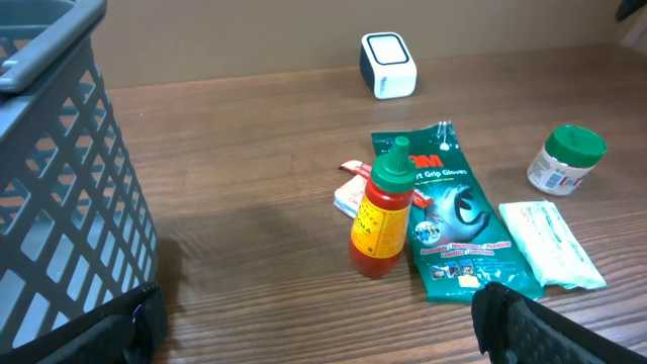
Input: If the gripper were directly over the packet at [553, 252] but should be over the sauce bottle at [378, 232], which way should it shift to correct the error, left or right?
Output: left
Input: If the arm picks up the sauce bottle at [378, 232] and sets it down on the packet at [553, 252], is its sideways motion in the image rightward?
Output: yes
